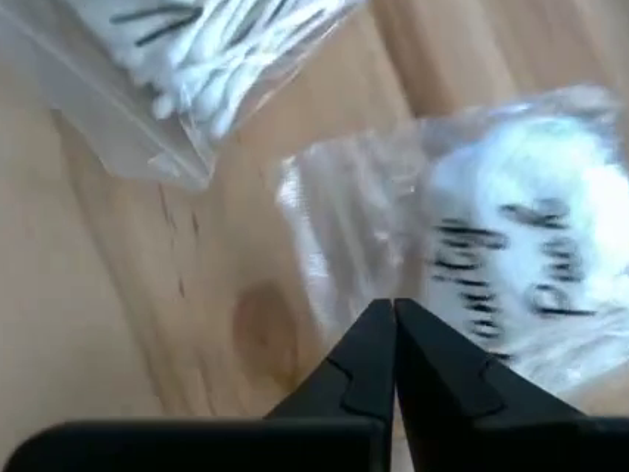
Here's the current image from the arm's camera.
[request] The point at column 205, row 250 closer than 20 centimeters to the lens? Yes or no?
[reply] Yes.
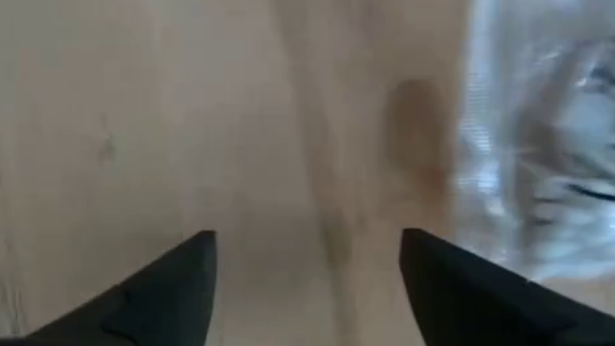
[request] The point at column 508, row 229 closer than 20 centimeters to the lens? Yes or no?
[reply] Yes.
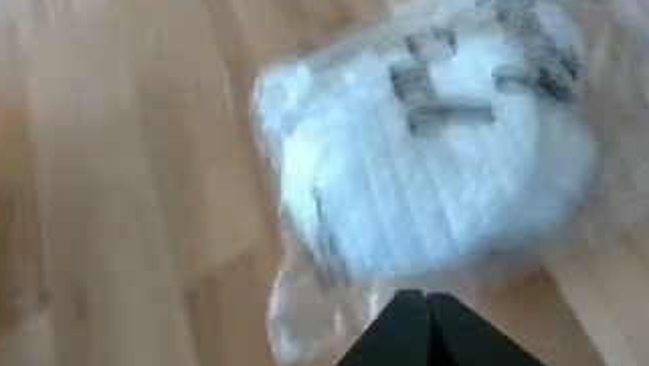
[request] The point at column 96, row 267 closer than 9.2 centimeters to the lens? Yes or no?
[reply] No.
